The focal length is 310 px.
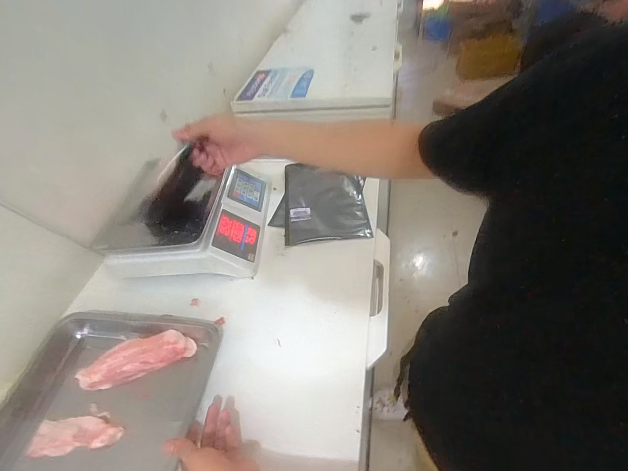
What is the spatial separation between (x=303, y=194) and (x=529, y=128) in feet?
1.77

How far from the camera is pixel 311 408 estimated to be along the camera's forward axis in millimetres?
497

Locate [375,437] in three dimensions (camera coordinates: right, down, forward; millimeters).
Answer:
(250, 822, 1257)

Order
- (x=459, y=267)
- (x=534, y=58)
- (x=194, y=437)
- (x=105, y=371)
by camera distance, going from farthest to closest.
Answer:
(x=459, y=267)
(x=534, y=58)
(x=105, y=371)
(x=194, y=437)

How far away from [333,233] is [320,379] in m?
0.32

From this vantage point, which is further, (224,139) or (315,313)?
(315,313)

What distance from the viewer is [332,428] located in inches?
18.66

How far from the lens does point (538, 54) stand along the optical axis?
1.02 m

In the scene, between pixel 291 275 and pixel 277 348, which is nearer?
pixel 277 348

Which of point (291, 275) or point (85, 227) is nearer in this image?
point (291, 275)

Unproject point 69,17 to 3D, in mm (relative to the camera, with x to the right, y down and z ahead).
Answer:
(-884, -786, 1113)

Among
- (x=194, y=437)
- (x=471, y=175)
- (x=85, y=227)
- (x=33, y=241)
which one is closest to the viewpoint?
(x=471, y=175)

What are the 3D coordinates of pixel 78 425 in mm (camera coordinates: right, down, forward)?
(-382, 307, 500)

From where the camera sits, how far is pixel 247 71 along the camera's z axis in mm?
1664

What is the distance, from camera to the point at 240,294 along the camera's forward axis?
64.1cm

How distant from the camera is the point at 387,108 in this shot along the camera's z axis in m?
1.16

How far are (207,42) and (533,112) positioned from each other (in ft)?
4.96

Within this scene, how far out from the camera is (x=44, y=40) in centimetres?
111.0

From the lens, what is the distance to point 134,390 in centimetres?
53.4

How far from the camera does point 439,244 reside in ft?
6.34

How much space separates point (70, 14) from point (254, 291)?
4.247 ft

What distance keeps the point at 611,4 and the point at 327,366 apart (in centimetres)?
162.3

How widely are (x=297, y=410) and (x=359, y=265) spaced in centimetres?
30.4
